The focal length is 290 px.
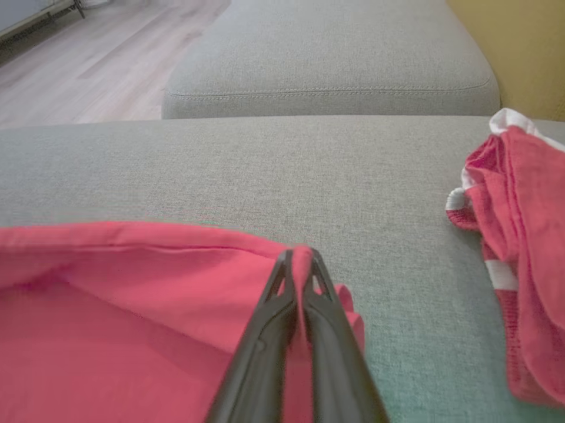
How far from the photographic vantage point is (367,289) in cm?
16.0

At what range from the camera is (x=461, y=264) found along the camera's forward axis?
0.166 metres

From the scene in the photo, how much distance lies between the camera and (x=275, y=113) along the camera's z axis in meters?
0.454

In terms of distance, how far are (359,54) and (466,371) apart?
0.450 metres

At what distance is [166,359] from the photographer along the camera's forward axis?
0.142 meters

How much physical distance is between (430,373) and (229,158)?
21.7 cm

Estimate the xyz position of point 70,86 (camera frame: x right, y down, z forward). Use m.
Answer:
(-1.030, -0.610, 1.468)

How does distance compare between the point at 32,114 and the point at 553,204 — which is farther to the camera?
the point at 32,114

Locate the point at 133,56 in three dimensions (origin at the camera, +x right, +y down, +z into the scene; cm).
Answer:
(-80.4, -83.9, 164.3)

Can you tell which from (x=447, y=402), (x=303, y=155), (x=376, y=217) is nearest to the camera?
(x=447, y=402)

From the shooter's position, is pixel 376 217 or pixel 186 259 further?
pixel 376 217

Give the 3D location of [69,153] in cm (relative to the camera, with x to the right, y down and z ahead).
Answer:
(-21.6, -5.8, 30.3)

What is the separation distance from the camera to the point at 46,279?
0.549ft

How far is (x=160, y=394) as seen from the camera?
0.433ft

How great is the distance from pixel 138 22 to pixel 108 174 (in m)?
2.407

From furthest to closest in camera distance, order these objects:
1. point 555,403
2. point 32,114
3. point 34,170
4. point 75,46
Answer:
point 75,46, point 32,114, point 34,170, point 555,403

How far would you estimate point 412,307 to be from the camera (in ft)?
0.494

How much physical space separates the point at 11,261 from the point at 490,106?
1.809 ft

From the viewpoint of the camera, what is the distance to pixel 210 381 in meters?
0.130

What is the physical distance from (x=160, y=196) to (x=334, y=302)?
0.632 feet

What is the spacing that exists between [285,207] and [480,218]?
0.395ft

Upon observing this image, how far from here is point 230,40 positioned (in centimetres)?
53.3

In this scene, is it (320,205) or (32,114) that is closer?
(320,205)
